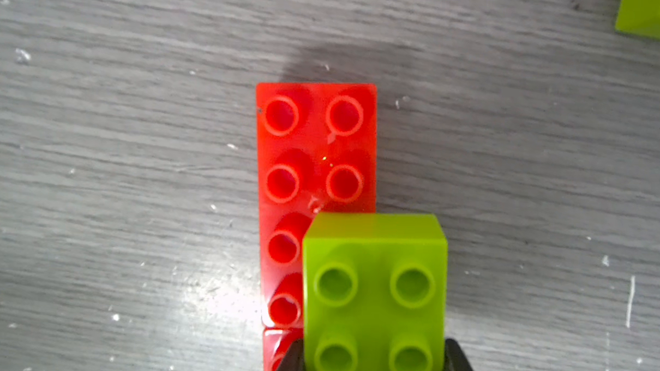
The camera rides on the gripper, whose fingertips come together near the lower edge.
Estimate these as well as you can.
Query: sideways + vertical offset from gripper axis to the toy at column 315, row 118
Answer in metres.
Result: Left 0.017 m, then up 0.052 m.
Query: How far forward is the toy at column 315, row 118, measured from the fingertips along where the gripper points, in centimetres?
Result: 2.4 cm.
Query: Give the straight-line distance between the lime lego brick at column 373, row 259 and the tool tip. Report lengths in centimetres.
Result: 3.4 cm.
